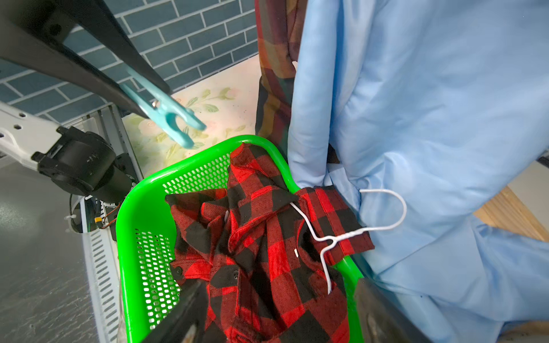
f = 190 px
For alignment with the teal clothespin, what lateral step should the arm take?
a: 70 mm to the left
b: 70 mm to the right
a
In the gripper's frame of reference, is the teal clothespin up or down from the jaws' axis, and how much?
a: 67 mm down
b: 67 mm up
b
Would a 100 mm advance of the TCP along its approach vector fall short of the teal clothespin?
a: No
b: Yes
a
